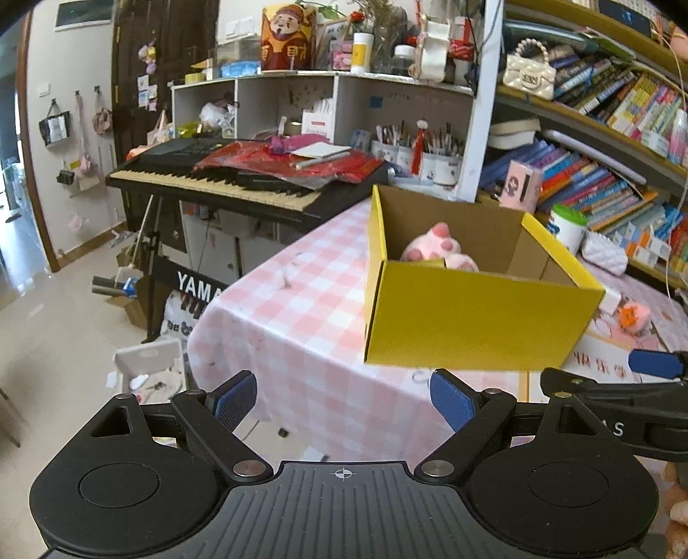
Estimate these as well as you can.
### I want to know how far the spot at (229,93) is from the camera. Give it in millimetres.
1111 mm

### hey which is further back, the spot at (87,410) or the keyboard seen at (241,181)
the spot at (87,410)

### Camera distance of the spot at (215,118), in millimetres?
1085 mm

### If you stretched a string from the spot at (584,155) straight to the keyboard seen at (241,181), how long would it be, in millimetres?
866 mm

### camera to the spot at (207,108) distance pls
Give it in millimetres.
1097 mm

